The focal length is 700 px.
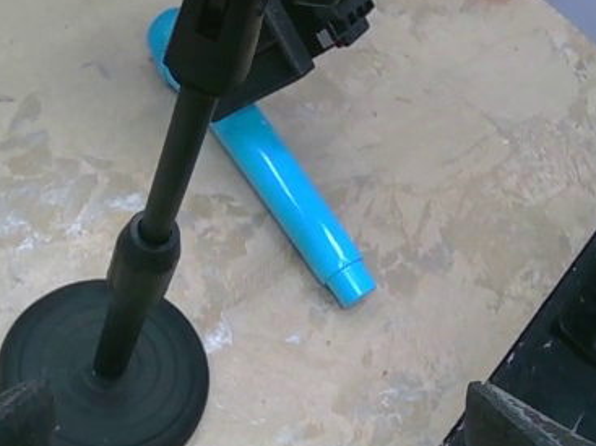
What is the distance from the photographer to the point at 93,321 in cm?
36.7

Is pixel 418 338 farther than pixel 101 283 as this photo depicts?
Yes

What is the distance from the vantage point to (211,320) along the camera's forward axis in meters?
0.410

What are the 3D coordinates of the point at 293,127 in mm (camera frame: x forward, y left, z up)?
(522, 4, 70)

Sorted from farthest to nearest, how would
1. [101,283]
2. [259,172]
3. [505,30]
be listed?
[505,30]
[259,172]
[101,283]

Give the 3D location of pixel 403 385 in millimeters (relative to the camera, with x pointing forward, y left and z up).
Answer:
(432, -66, -102)

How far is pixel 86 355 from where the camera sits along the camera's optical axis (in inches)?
13.88

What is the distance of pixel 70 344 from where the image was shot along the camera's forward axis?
0.354 metres

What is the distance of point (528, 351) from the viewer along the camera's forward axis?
480 millimetres

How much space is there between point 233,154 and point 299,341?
0.132m

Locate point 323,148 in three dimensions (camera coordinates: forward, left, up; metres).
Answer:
(0.520, -0.019, 0.054)

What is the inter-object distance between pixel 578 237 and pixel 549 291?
7.2cm

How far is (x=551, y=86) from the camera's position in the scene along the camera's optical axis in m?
0.674

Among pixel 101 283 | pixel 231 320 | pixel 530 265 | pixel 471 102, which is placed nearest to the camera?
pixel 101 283

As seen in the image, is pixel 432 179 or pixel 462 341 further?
pixel 432 179

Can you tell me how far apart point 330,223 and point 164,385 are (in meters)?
0.147

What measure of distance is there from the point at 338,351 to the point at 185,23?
29.4 cm

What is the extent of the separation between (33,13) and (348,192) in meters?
0.251

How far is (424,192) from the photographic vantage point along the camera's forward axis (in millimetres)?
534

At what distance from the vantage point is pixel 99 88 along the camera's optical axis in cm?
47.7

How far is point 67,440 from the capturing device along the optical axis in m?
0.329

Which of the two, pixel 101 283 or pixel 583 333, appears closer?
pixel 101 283

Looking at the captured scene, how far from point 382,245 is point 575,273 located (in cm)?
16.7
